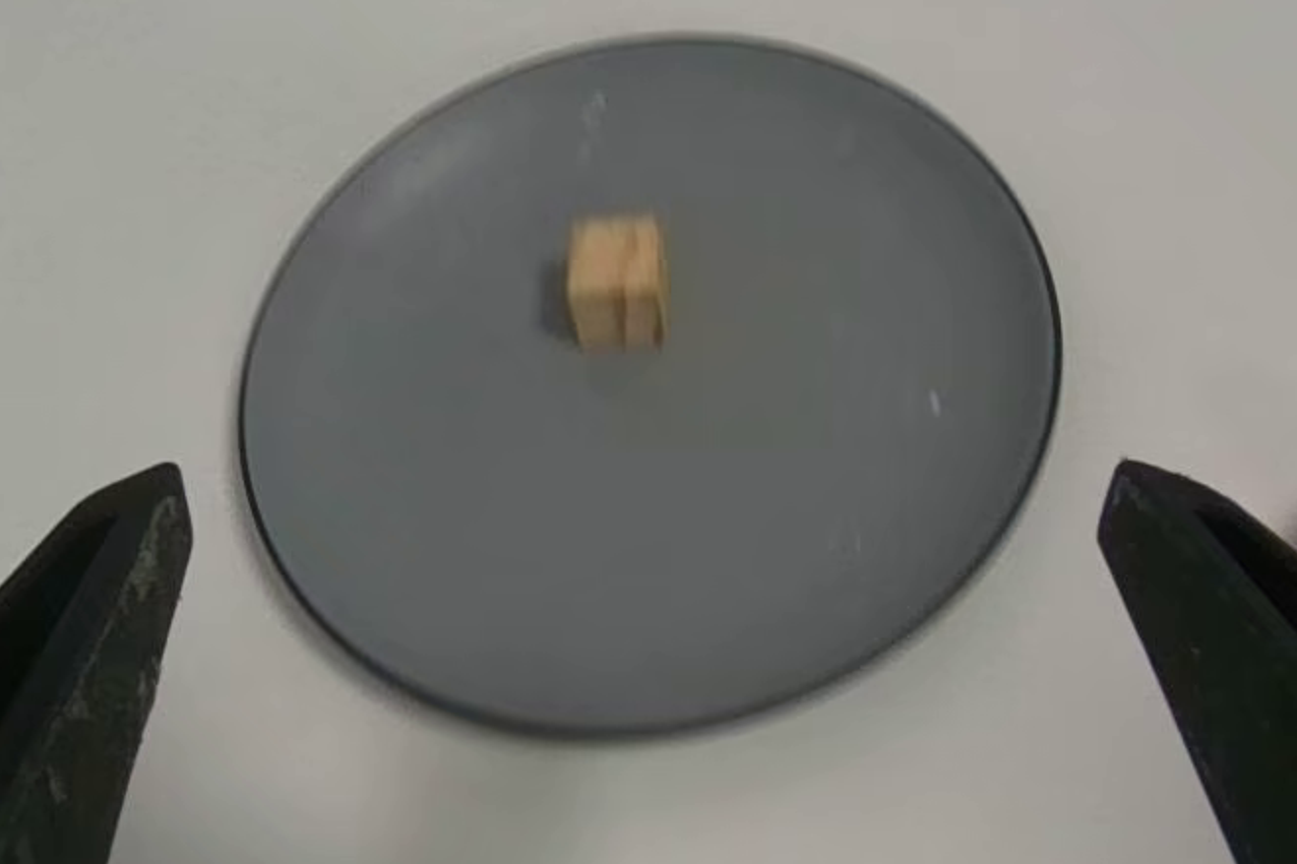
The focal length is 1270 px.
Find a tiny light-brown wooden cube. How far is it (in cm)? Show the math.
Position in the image: (618, 258)
Opposite edges: (614, 218), (619, 348)
Span in pixels = √((619 − 614)² + (348 − 218)²) = 130 px
Actual span ≈ 3.6 cm
Depth = focal length × actual span / span in pixels = 1270 × 3.6 / 130 = 35.2 cm
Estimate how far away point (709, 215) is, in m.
0.382
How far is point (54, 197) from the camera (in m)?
0.455
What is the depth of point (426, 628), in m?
0.337
